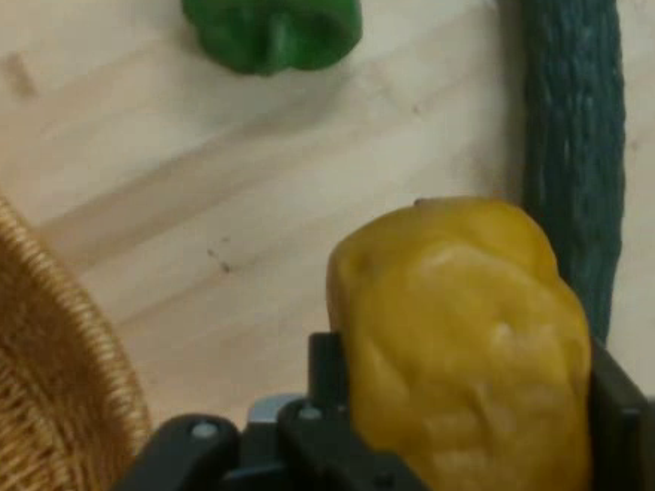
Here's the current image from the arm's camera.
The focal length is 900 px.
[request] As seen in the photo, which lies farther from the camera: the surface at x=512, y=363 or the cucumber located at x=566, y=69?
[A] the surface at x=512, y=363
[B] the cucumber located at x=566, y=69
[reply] [B] the cucumber located at x=566, y=69
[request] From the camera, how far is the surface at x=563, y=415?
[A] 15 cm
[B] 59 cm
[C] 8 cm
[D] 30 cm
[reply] [A] 15 cm
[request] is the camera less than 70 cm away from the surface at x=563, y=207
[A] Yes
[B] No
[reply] [A] Yes
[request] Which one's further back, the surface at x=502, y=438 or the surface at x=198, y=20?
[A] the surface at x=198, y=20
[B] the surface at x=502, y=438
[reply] [A] the surface at x=198, y=20
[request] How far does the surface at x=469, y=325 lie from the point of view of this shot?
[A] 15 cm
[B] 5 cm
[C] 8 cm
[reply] [A] 15 cm
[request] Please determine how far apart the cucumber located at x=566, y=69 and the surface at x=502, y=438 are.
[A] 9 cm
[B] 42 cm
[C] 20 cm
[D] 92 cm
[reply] [C] 20 cm
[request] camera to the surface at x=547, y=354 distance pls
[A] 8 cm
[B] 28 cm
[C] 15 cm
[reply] [C] 15 cm
